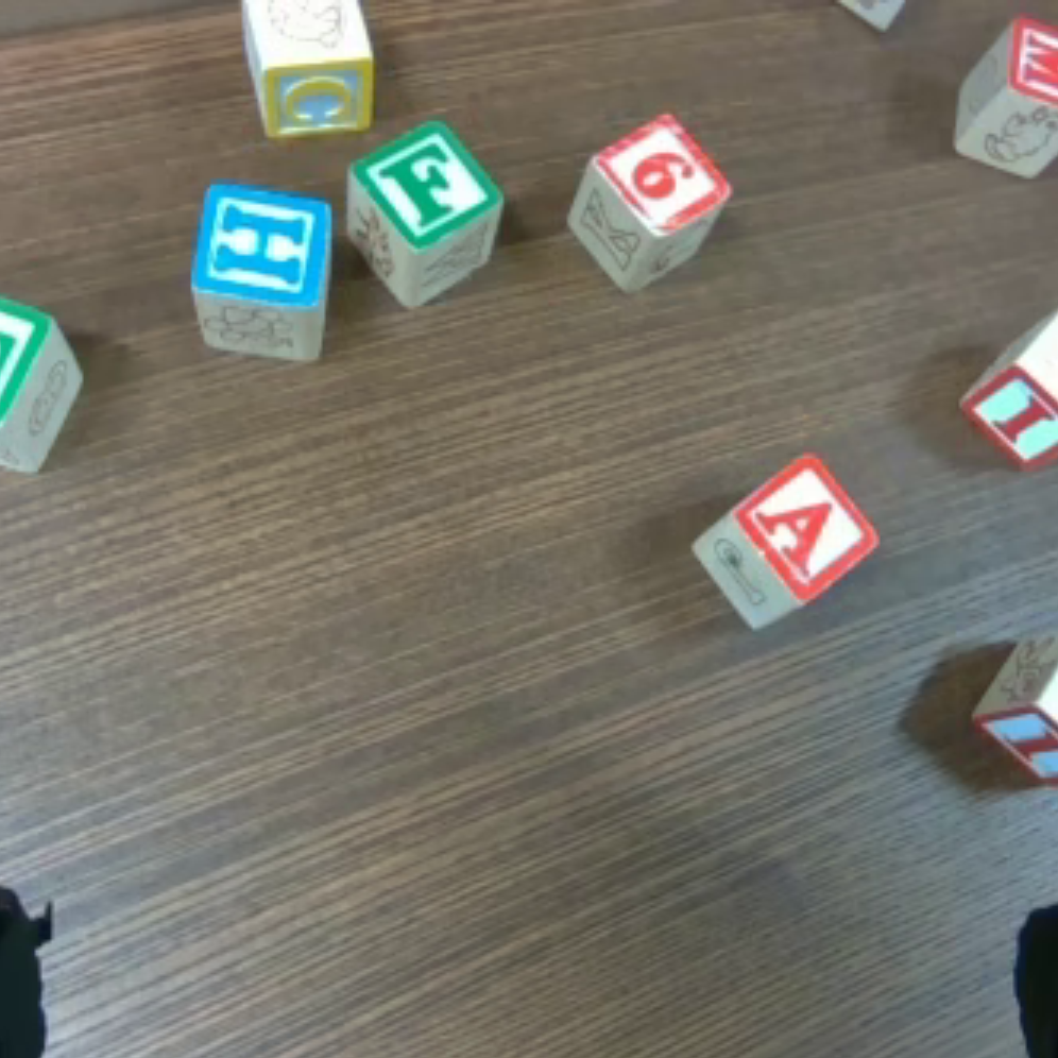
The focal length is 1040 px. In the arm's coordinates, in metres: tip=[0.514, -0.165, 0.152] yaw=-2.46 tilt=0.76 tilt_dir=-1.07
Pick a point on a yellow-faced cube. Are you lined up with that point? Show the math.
Yellow-faced cube: at (297, 65)
Going straight down, the gripper lands at: (428, 906)
Offset right in the picture ~ -0.045 m
Offset up in the picture ~ 0.205 m
Picture right, in the arm's axes = (cos(yaw), sin(yaw)) = (cos(-2.46), sin(-2.46)) = (-0.777, -0.630)
Picture up, in the arm's axes = (-sin(yaw), cos(yaw)) = (0.630, -0.777)
Move = offset right * picture right + offset up * picture up = -0.045 * (-0.777, -0.630) + 0.205 * (0.630, -0.777) = (0.164, -0.131) m
New position = tip + move = (0.514, -0.165) + (0.164, -0.131) = (0.678, -0.296) m
Length of the move = sqrt(0.164**2 + (-0.131)**2) = 0.210 m
Lined up (within 0.02 m)? 0.210 >= 0.02, so no
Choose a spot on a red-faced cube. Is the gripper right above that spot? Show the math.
Red-faced cube: at (651, 192)
Going straight down, the gripper lands at: (428, 906)
Offset right in the picture ~ 0.048 m
Offset up in the picture ~ 0.180 m
Picture right, in the arm's axes = (cos(yaw), sin(yaw)) = (cos(-2.46), sin(-2.46)) = (-0.777, -0.630)
Picture up, in the arm's axes = (-sin(yaw), cos(yaw)) = (0.630, -0.777)
Move = offset right * picture right + offset up * picture up = 0.048 * (-0.777, -0.630) + 0.180 * (0.630, -0.777) = (0.076, -0.170) m
New position = tip + move = (0.514, -0.165) + (0.076, -0.170) = (0.590, -0.335) m
Length of the move = sqrt(0.076**2 + (-0.170)**2) = 0.186 m
Lined up (within 0.02 m)? 0.186 >= 0.02, so no
